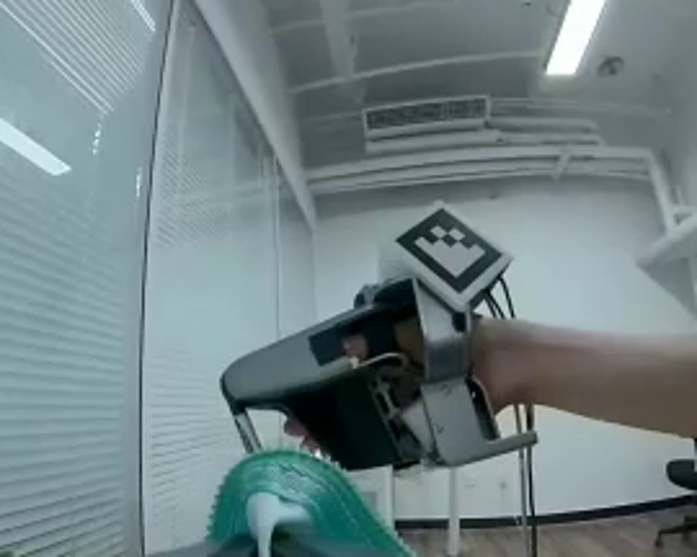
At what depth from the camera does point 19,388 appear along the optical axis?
15.97 inches

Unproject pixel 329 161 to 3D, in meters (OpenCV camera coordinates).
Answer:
(-0.138, -0.958, 3.189)

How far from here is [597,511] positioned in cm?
257.1

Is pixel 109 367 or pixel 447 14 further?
pixel 447 14

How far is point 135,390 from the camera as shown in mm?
664

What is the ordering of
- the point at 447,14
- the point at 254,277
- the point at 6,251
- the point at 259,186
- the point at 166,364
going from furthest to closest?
1. the point at 447,14
2. the point at 259,186
3. the point at 254,277
4. the point at 166,364
5. the point at 6,251

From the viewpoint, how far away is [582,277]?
3064mm

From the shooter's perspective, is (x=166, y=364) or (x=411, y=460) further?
(x=166, y=364)

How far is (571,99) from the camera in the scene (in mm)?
3000

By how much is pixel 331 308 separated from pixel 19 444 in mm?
2703

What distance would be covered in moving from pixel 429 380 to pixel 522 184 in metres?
3.554

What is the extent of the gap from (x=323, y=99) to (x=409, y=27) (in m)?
0.853

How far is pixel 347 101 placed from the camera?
3.128 meters

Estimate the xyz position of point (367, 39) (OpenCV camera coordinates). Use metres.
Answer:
(0.189, -1.664, 2.620)

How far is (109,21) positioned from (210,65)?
2.068 feet

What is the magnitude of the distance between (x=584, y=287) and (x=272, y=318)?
2585 millimetres

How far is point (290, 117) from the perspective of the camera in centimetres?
272.0

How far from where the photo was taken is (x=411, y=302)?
0.234 metres

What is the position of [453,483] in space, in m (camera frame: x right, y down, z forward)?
(0.695, 1.242, 2.254)

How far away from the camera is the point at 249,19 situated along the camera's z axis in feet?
6.072

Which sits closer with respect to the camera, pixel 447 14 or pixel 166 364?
pixel 166 364

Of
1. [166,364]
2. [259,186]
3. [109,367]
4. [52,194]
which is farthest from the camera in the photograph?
[259,186]

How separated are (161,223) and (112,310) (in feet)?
0.929
